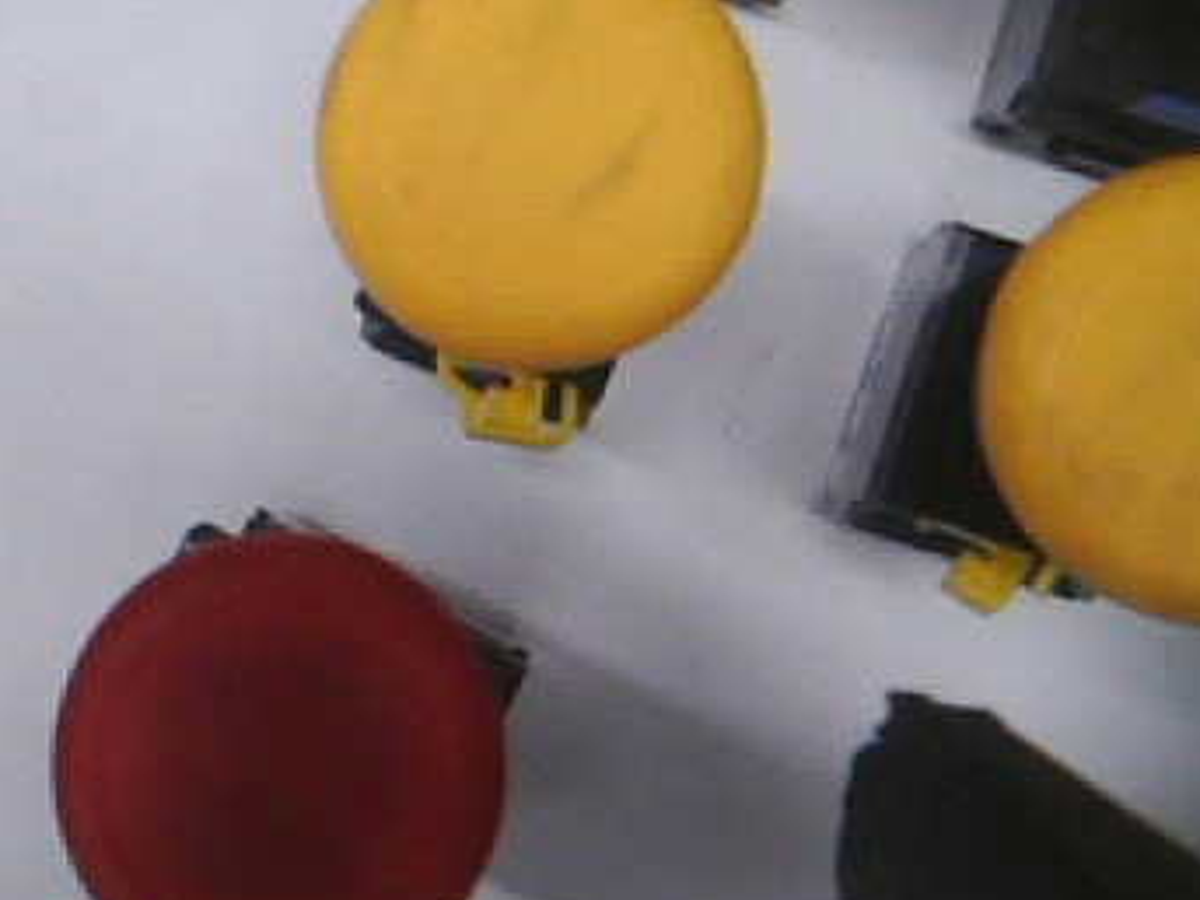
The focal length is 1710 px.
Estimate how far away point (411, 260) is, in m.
0.145
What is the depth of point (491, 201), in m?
0.144
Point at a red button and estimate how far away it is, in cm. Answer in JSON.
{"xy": [285, 726], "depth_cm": 14.3}
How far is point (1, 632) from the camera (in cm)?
22.0
